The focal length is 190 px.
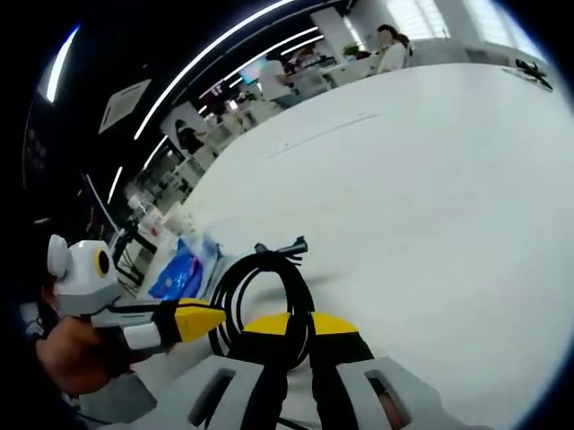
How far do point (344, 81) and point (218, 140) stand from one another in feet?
7.38

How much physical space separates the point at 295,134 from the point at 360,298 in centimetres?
47.0

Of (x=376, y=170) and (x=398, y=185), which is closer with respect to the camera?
(x=398, y=185)

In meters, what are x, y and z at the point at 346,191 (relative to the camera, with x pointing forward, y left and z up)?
(0.234, -0.065, 0.041)

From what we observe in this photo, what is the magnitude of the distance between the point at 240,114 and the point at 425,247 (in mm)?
3653

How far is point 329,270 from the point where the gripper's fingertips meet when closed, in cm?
5.2

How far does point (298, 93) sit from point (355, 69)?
1.02m

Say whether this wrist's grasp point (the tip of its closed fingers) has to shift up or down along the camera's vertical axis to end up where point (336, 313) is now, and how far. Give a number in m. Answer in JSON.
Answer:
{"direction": "down", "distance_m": 0.019}

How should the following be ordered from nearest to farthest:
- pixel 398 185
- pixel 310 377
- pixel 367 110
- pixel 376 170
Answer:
1. pixel 310 377
2. pixel 398 185
3. pixel 376 170
4. pixel 367 110

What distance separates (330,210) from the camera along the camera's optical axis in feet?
0.74

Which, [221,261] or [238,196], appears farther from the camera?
[238,196]

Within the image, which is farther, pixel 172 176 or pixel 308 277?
pixel 172 176

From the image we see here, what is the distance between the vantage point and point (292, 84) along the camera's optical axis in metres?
2.29

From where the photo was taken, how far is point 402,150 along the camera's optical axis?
0.745 feet

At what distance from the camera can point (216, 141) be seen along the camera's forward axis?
2775mm

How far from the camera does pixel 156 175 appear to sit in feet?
12.71

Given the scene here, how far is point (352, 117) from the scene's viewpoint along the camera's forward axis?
0.39 m

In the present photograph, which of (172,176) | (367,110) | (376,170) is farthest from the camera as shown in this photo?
(172,176)

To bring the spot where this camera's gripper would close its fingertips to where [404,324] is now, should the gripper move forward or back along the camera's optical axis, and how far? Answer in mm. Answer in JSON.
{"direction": "back", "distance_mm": 21}

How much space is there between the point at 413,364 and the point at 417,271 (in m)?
0.07

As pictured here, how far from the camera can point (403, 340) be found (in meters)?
0.10

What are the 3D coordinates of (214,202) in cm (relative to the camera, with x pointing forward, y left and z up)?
(47.2, 21.4, 5.7)

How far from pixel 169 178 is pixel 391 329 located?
187.58 inches

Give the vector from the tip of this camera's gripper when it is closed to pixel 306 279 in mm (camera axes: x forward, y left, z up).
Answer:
(53, 1, 1)

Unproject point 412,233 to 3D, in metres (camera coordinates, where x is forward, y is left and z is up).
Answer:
(0.150, -0.107, -0.009)

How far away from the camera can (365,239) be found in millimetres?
174

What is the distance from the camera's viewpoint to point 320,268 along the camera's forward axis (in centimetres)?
18.0
